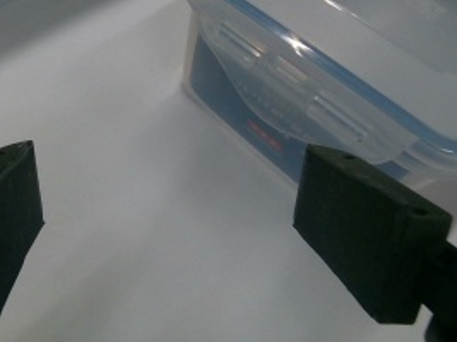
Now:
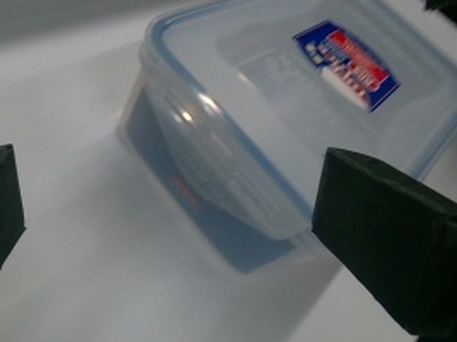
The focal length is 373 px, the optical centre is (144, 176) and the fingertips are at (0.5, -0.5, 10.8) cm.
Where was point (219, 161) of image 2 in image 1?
[293, 88]
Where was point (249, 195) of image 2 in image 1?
[334, 120]
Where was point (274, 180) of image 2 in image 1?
[363, 95]
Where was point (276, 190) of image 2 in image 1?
[367, 106]
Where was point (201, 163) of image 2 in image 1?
[273, 97]
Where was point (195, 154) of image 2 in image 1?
[265, 89]
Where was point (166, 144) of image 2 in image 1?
[233, 86]
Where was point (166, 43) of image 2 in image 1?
out of view
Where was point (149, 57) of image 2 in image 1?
out of view
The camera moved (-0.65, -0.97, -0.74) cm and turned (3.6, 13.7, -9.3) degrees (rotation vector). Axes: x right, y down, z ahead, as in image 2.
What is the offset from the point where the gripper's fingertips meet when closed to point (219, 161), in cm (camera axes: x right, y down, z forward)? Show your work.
Match in image 1: (293, 88)
Lens distortion: small
Corrected for the turn = (293, 88) rotated by (-3.6, -13.7, 9.3) degrees = (205, 134)
Disparity in y = 134 - 161 = -27 px
Pixels from centre = 134 - 176 = -42 px
Depth = (focal length * move down - pixels from centre * move ahead) / disparity = (373 * (-0.97) - (-42) * (-0.74)) / (-27) = (-361.81 - 31.08) / (-27) = -392.89 / (-27) = 14.6 cm
Right of the camera = (x - centre x) * depth / focal length = (219 - 144) * 14.6 / 373 = 2.9 cm
Down from the camera = (y - centre y) * depth / focal length = (161 - 176) * 14.6 / 373 = -0.6 cm
From the fingertips = (right, down, depth) - fingertips = (2.9, -0.6, 14.6) - (0.5, -0.5, 10.8) = (2.4, -0.1, 3.8) cm
Is that point where the fingertips would close? no
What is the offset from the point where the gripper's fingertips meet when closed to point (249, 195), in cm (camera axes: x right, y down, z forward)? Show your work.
Match in image 1: (334, 120)
Lens distortion: small
Corrected for the turn = (334, 120) rotated by (-3.6, -13.7, 9.3) degrees = (236, 169)
Disparity in y = 169 - 195 = -26 px
Pixels from centre = 169 - 176 = -7 px
Depth = (focal length * move down - pixels from centre * move ahead) / disparity = (373 * (-0.97) - (-7) * (-0.74)) / (-26) = (-361.81 - 5.18) / (-26) = -366.99 / (-26) = 14.1 cm
Right of the camera = (x - centre x) * depth / focal length = (249 - 144) * 14.1 / 373 = 4.0 cm
Down from the camera = (y - centre y) * depth / focal length = (195 - 176) * 14.1 / 373 = 0.7 cm
From the fingertips = (right, down, depth) - fingertips = (4.0, 0.7, 14.1) - (0.5, -0.5, 10.8) = (3.5, 1.2, 3.3) cm
Is that point where the fingertips would close? no
